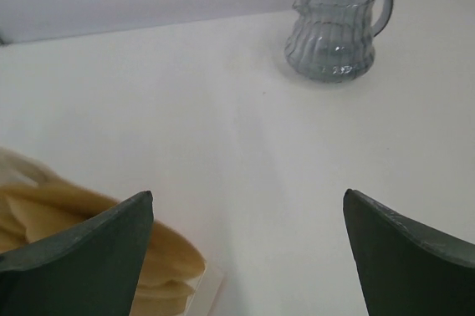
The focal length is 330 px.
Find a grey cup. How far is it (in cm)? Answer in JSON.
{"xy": [329, 48], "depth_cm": 35.7}
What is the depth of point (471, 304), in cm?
6.4
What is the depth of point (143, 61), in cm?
42.9
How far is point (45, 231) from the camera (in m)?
0.18
